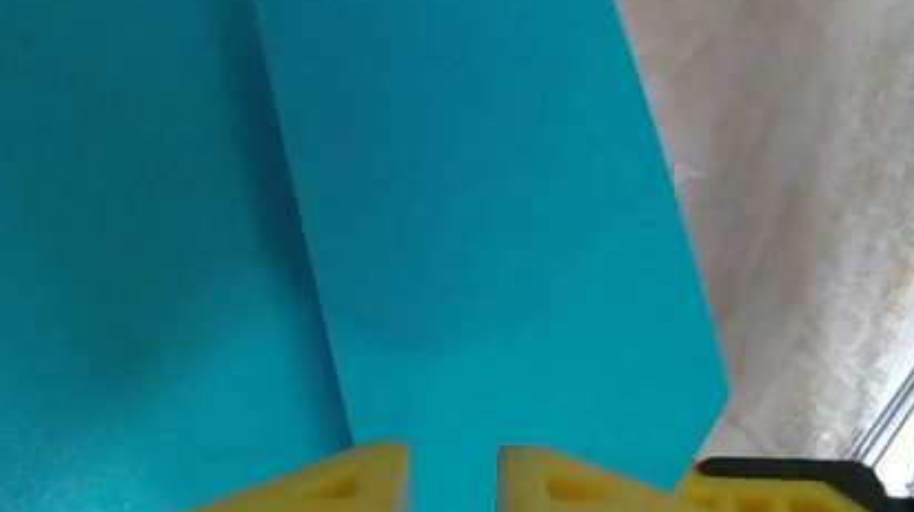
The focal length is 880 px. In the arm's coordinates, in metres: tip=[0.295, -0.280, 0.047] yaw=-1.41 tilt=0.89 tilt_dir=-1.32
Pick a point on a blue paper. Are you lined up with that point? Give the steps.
Blue paper: at (98, 344)
Spot straight below the gripper: (274, 382)
Error right in the image ≈ -0.021 m
Error up in the image ≈ 0.016 m
Image right, in the arm's axes = (cos(yaw), sin(yaw)) = (cos(-1.41), sin(-1.41)) = (0.160, -0.987)
Image up, in the arm's axes = (-sin(yaw), cos(yaw)) = (0.987, 0.160)
Move = error right × image right + error up × image up = -0.021 × (0.160, -0.987) + 0.016 × (0.987, 0.160) = (0.012, 0.023) m
Target = tip + move = (0.295, -0.280) + (0.012, 0.023) = (0.307, -0.257) m
Distance to move = √(0.012² + 0.023²) = 0.026 m
Lined up (within 0.02 m)? 0.026 ≥ 0.02, so no
